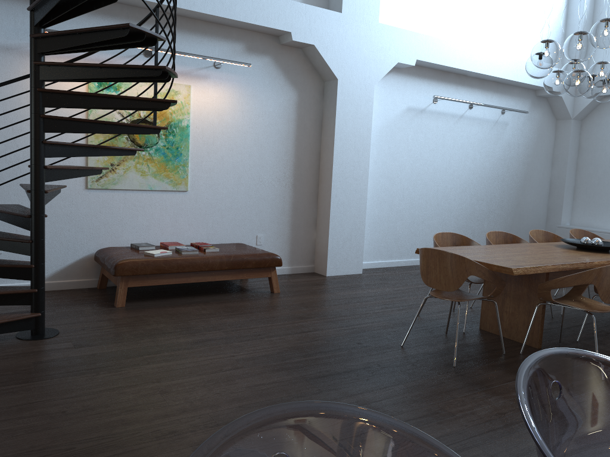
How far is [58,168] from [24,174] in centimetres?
140

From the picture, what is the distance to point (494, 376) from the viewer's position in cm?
371

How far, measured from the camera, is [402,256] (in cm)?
807

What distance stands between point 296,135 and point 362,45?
1.45 meters

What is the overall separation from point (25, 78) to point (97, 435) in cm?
343

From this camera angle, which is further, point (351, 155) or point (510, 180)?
point (510, 180)

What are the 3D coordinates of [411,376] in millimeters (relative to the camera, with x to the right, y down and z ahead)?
(735, 1018, 3633)

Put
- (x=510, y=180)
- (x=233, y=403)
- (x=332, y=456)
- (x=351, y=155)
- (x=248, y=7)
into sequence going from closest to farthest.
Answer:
(x=332, y=456), (x=233, y=403), (x=248, y=7), (x=351, y=155), (x=510, y=180)

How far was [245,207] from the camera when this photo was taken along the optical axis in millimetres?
6539

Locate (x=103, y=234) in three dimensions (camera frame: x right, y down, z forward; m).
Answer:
(-2.16, 0.07, 5.68)

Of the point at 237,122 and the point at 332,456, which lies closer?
the point at 332,456

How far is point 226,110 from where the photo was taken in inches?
246

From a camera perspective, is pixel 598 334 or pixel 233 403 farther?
pixel 598 334

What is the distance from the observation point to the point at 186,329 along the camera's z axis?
14.4 feet

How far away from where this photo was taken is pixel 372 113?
7.05 metres

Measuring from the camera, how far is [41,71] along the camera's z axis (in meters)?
3.83

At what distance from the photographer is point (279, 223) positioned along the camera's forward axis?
6.83 m

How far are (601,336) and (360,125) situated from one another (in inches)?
147

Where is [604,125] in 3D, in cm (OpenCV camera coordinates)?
(527, -181, 931)

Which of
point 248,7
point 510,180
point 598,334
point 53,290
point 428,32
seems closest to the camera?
point 598,334

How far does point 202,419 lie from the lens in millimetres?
2859

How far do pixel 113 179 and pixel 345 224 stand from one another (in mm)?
2964

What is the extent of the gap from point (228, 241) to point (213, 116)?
4.92ft
